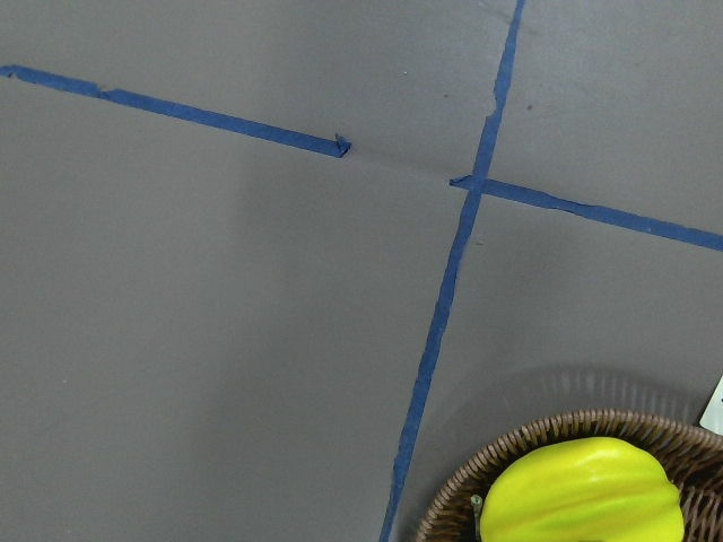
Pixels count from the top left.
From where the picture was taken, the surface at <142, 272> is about 35.2 centimeters away.
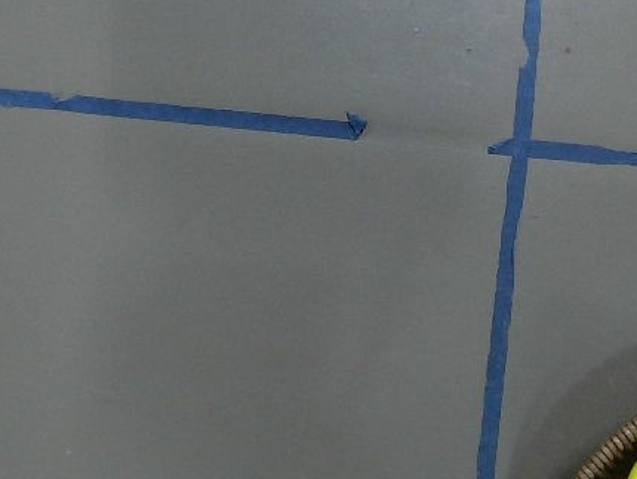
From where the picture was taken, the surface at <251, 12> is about 39.2 centimeters away.
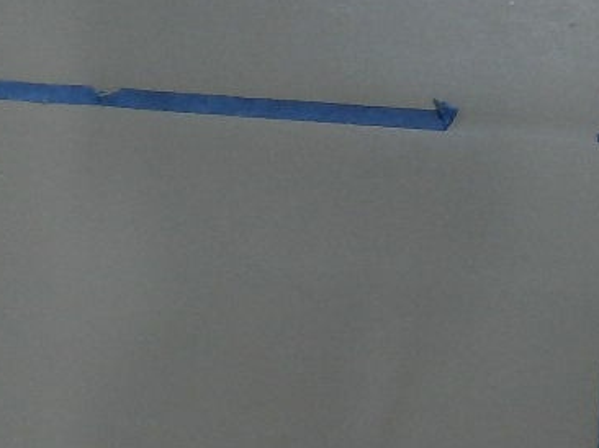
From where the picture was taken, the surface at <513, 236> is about 36.2 centimeters away.
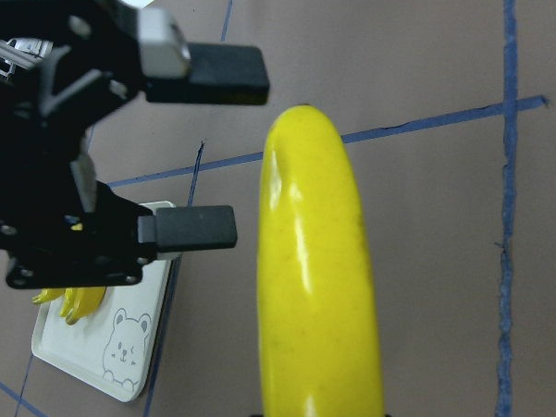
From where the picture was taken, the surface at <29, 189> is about 17.5 centimeters away.
